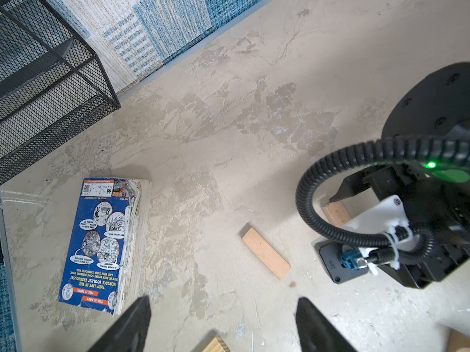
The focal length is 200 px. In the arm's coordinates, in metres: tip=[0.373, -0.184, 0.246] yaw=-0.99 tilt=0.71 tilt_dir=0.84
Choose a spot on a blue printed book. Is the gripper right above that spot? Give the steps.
Blue printed book: pixel (111, 220)
Going straight down, the gripper lands at: (252, 241)
Error right in the image ≈ -0.230 m
Error up in the image ≈ 0.032 m
Image right, in the arm's axes = (cos(yaw), sin(yaw)) = (cos(-0.99), sin(-0.99)) = (0.549, -0.836)
Image up, in the arm's axes = (-sin(yaw), cos(yaw)) = (0.836, 0.549)
Move = error right * image right + error up * image up = -0.230 * (0.549, -0.836) + 0.032 * (0.836, 0.549) = (-0.100, 0.210) m
New position = tip + move = (0.373, -0.184) + (-0.100, 0.210) = (0.273, 0.026) m
Distance to move = sqrt((-0.100)^2 + 0.210^2) = 0.233 m
Lined up (within 0.02 m)? 0.233 >= 0.02, so no
